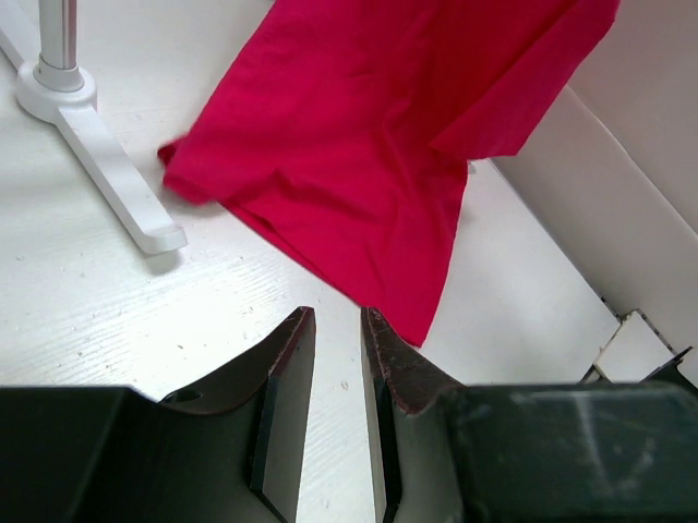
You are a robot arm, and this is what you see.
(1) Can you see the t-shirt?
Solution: yep
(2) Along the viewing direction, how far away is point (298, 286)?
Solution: It's 15.9 in away.
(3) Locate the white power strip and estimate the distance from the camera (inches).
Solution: No white power strip in view, so I can't say.
